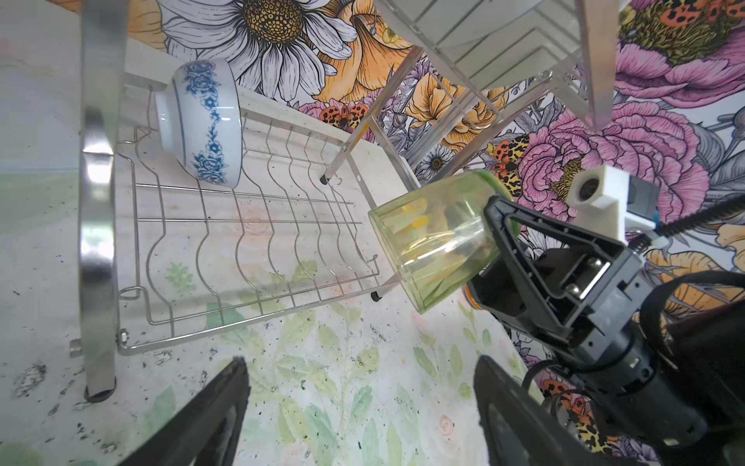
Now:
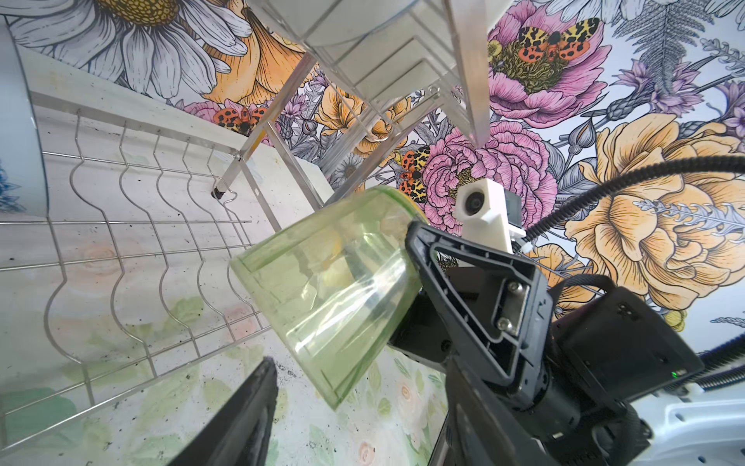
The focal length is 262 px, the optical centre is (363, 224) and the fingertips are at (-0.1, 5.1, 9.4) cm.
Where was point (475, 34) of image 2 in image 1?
[607, 20]
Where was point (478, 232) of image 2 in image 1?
[585, 219]
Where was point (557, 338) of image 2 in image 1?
[675, 337]
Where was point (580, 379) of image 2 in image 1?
[706, 386]
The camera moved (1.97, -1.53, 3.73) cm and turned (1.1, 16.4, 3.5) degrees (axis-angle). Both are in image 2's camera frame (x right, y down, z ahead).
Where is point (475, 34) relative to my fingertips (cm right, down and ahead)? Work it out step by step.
In image 1: (607, 20)
Lens distortion: small, but non-square pixels can throw off triangulation
Depth ≈ 9.7 cm
Right of the camera ≈ 4.2 cm
Down from the camera ≈ -6.6 cm
Offset = (right, down, depth) - fingertips = (4.2, -6.6, 9.7) - (-0.1, 5.1, 9.4) = (4.3, -11.7, 0.3) cm
Is that point where the fingertips would close? no
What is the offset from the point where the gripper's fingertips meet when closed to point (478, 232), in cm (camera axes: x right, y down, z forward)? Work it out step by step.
In image 1: (585, 219)
Lens distortion: small, but non-square pixels can throw off triangulation
Depth ≈ 21.3 cm
Right of the camera = (x - centre x) × depth / focal length = (478 - 363) × 21.3 / 262 = 9.3 cm
Down from the camera = (y - centre y) × depth / focal length = (232 - 224) × 21.3 / 262 = 0.7 cm
Offset = (right, down, depth) - fingertips = (9.3, 0.7, 21.3) - (-0.1, 5.1, 9.4) = (9.4, -4.4, 11.9) cm
Is that point where the fingertips would close? no
